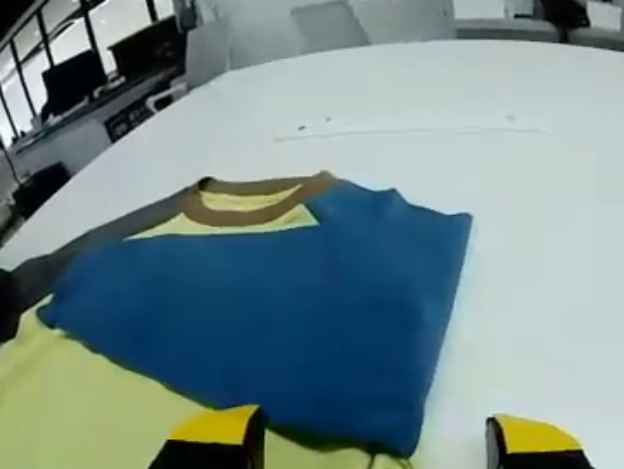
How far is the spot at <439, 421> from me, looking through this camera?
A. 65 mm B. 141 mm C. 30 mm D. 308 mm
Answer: B
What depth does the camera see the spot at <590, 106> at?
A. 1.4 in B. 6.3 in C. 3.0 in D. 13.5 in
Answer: D
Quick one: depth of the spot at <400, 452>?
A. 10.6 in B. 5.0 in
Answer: B
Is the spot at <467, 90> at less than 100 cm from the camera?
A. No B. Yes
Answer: B
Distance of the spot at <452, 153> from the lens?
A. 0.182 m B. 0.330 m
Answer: B
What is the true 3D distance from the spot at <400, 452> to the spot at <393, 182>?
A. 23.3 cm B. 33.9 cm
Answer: A
